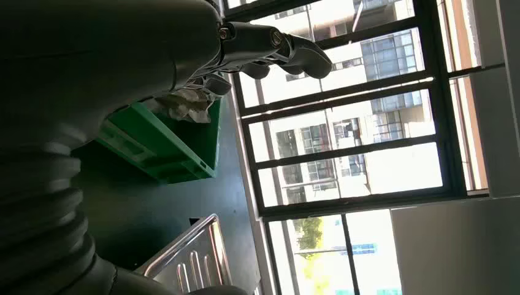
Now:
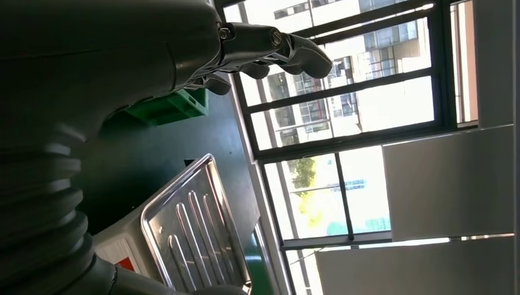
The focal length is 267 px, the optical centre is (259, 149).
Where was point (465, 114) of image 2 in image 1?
[474, 181]
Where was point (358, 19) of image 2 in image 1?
[364, 87]
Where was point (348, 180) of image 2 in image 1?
[357, 244]
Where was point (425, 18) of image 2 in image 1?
[426, 89]
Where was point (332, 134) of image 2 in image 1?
[339, 194]
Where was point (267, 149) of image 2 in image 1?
[272, 205]
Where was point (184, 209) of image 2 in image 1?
[185, 270]
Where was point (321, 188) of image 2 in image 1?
[327, 251]
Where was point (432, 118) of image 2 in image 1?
[440, 184]
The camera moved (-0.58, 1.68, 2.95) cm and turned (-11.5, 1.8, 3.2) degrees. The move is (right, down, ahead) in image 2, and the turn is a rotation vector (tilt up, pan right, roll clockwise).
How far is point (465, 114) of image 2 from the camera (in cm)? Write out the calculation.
Same point in image 1: (474, 181)
Lens distortion: small
Corrected for the turn = (474, 181) rotated by (11.5, -1.8, -3.2) degrees = (461, 116)
Disparity in x = 461 - 465 = -4 px, too small to triangulate
Depth by eye ≈ 206.6 cm
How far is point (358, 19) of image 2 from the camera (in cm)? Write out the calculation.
Same point in image 1: (364, 87)
Lens distortion: small
Corrected for the turn = (364, 87) rotated by (11.5, -1.8, -3.2) degrees = (356, 22)
Disparity in y = 22 - 19 = 3 px, too small to triangulate
Depth by eye ≈ 205.4 cm
